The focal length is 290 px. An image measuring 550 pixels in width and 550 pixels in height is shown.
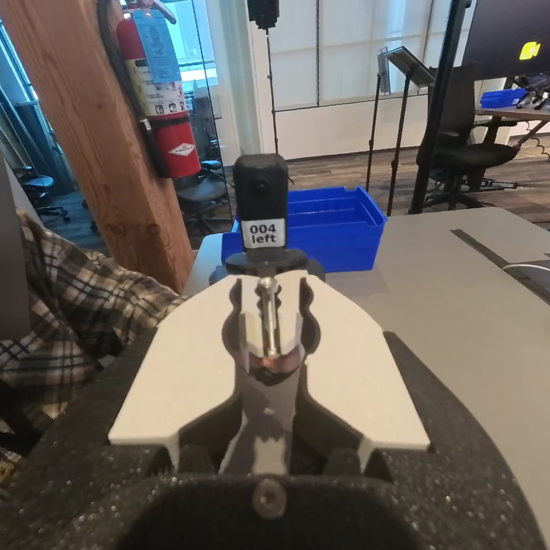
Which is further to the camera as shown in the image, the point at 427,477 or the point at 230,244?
the point at 230,244

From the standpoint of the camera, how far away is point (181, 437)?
0.195 feet

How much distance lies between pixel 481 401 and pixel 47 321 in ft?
1.611

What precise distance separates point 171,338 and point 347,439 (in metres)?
0.057

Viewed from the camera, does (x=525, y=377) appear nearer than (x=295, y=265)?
No

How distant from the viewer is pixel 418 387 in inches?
2.86

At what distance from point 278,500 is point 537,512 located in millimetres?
312

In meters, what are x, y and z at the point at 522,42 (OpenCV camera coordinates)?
(2.606, -2.413, 3.319)

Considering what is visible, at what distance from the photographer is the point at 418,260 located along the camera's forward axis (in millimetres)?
571

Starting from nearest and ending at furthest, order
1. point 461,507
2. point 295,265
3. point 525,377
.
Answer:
point 461,507 → point 295,265 → point 525,377

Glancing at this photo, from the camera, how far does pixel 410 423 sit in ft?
0.209

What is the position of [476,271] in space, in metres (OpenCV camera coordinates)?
(0.358, -0.002, 0.522)

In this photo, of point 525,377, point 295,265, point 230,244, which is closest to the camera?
point 295,265

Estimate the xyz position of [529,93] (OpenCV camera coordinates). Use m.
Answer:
(1.842, -1.294, 2.252)

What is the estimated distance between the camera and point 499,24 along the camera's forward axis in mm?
3249

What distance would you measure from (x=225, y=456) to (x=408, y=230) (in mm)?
616

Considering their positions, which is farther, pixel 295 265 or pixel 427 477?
pixel 295 265

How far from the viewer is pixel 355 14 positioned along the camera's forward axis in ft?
13.886

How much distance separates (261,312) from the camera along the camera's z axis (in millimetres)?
164

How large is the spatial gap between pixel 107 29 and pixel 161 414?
0.774 m

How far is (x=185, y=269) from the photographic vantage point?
35.21 inches

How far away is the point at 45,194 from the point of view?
3.618 meters

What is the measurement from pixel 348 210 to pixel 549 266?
1.244 ft
